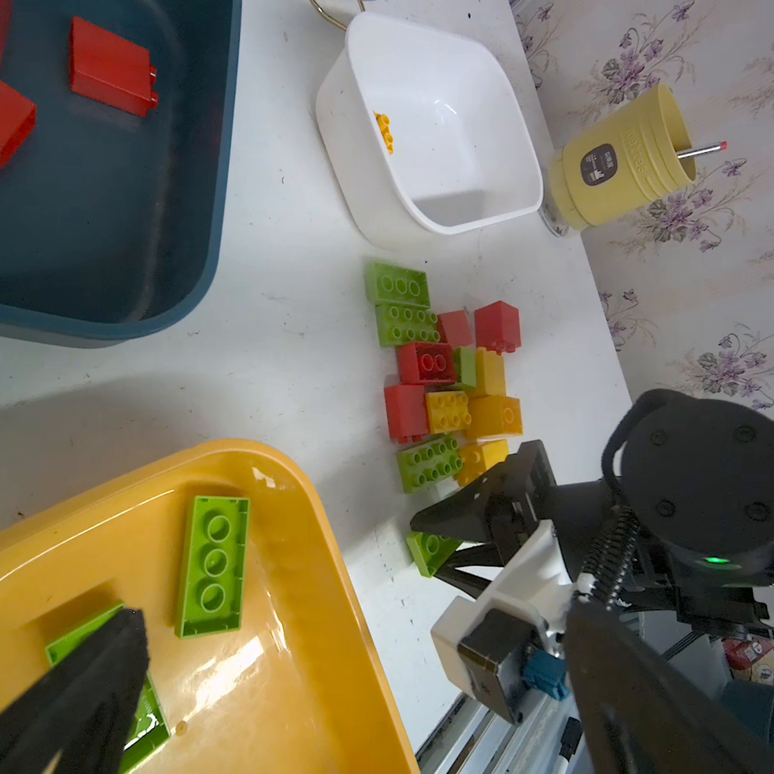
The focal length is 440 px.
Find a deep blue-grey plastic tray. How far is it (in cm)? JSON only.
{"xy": [66, 248], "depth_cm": 22.4}
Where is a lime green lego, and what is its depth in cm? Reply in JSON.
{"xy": [212, 573], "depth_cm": 23.0}
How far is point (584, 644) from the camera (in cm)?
8.8
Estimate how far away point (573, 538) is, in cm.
24.4
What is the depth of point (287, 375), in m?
0.30
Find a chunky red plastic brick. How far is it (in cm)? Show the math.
Position in the image: (113, 73)
Opposite edges: (101, 101), (123, 39)
Apparent span = √((123 - 101)² + (101 - 39)²) = 66 px
Real span ≈ 3.6 cm
Distance from the camera = focal length × real span / apparent span = 440 × 3.6 / 66 = 24.0 cm
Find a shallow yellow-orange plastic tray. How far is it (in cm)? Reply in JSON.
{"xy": [273, 694], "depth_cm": 24.8}
